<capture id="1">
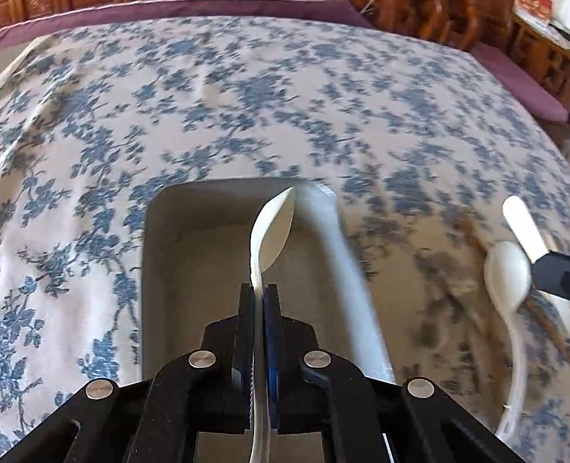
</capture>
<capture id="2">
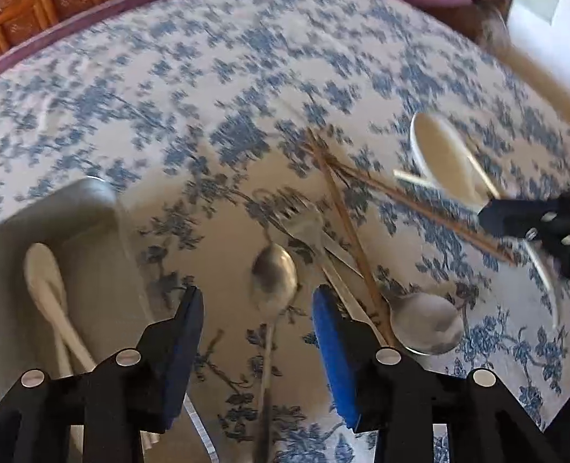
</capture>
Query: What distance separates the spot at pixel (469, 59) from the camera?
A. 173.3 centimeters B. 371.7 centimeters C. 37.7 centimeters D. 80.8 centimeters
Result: C
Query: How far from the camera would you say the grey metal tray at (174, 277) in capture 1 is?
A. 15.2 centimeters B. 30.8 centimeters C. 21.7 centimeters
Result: C
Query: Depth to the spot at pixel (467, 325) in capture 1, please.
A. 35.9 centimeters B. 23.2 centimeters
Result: B
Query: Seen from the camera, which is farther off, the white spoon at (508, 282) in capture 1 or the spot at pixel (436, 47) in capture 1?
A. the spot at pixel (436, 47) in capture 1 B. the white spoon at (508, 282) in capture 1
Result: A
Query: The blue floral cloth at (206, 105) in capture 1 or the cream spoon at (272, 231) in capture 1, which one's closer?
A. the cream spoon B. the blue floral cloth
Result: A
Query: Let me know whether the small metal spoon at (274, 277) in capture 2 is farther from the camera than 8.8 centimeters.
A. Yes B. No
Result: A
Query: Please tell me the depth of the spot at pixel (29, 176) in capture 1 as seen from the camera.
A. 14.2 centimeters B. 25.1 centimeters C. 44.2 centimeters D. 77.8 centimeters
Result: B
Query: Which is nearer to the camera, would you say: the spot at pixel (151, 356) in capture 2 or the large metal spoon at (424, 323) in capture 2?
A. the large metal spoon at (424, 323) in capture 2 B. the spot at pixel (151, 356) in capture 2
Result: B
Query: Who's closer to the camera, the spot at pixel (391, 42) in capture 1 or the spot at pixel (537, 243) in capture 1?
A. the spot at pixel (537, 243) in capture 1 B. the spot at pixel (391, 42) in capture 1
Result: A
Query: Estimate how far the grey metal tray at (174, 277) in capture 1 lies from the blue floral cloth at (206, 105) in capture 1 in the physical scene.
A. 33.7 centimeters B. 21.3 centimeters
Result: B
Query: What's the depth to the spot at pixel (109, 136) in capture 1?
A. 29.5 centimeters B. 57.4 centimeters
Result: A
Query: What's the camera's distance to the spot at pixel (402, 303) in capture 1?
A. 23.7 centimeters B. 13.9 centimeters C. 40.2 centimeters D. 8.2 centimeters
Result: A
